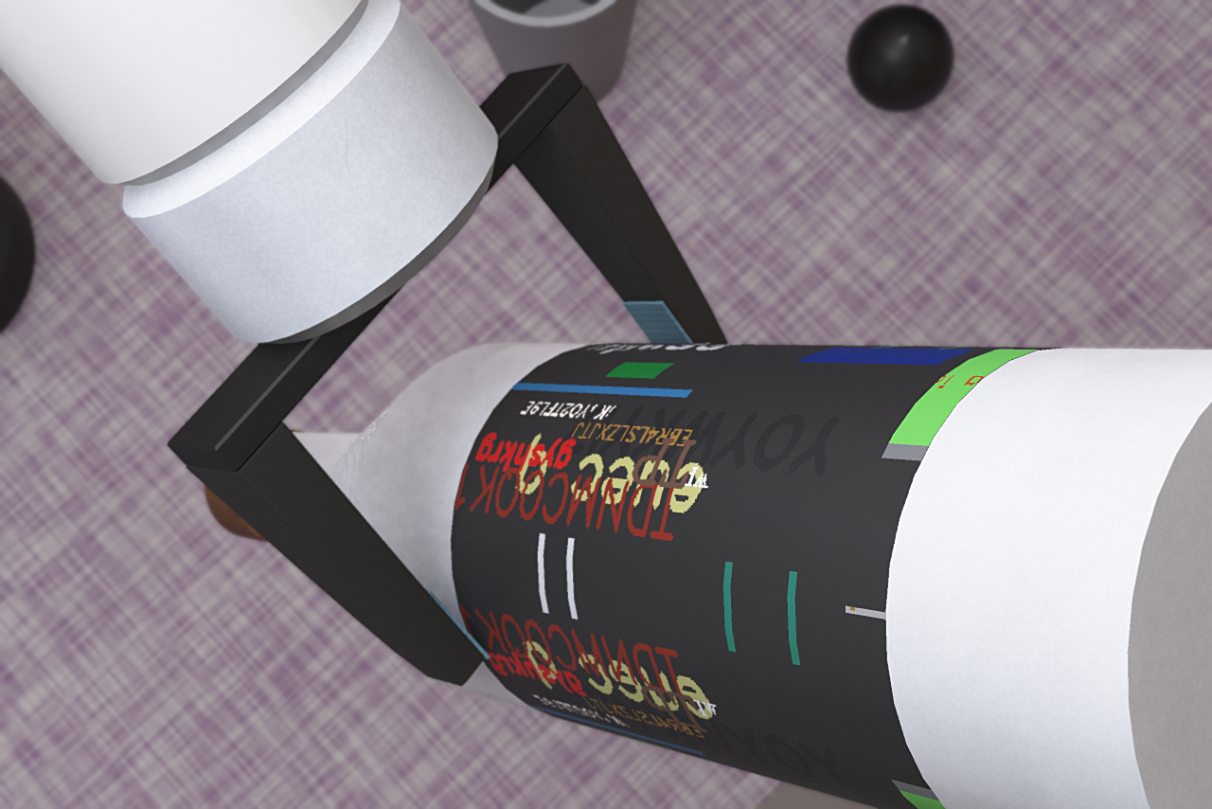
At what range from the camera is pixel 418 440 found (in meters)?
0.358

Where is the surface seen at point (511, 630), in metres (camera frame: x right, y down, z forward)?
(-0.017, 0.041, 0.330)

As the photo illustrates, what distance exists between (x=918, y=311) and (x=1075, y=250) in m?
0.063

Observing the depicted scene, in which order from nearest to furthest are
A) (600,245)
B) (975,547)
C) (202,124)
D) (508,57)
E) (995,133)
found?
(975,547), (202,124), (600,245), (508,57), (995,133)

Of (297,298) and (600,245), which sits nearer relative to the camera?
(297,298)

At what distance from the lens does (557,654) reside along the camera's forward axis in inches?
12.65

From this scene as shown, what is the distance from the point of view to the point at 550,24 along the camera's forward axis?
592mm

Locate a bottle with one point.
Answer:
[825, 556]

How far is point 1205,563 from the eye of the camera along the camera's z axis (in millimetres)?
232

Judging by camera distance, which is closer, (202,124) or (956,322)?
(202,124)

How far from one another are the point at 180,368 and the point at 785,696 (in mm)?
447

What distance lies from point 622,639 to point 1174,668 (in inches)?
3.99

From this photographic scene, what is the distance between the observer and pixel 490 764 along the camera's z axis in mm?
643

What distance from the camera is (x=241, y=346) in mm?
678

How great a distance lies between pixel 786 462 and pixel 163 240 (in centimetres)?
11.1

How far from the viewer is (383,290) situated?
0.993 ft

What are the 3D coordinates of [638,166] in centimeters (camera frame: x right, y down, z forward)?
(1.2, -9.0, 68.9)

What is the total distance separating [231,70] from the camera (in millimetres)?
281
